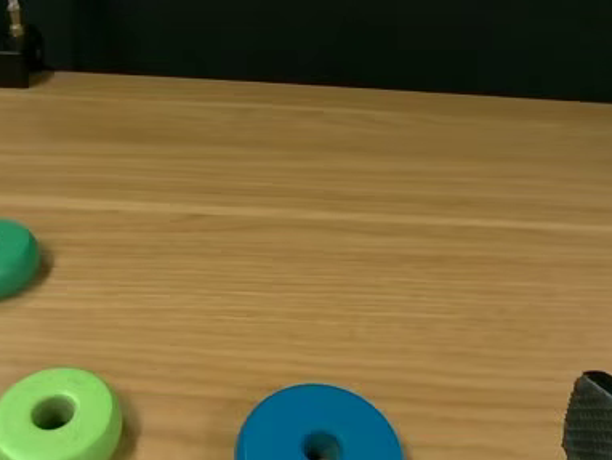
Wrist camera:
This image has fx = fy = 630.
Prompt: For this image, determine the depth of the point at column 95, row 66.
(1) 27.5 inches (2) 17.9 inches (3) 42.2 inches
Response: (1) 27.5 inches

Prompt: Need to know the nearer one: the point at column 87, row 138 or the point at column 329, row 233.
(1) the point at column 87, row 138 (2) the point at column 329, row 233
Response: (2) the point at column 329, row 233

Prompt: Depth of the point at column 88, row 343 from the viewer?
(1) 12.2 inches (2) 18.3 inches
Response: (1) 12.2 inches

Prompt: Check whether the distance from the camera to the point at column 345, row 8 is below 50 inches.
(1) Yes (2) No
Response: (1) Yes

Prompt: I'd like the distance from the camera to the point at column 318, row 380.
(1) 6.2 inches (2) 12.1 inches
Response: (2) 12.1 inches

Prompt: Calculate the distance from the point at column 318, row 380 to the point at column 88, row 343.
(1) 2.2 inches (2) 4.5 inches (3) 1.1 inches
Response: (2) 4.5 inches

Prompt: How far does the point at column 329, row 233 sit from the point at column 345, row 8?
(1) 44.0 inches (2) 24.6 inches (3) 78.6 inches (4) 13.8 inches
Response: (4) 13.8 inches

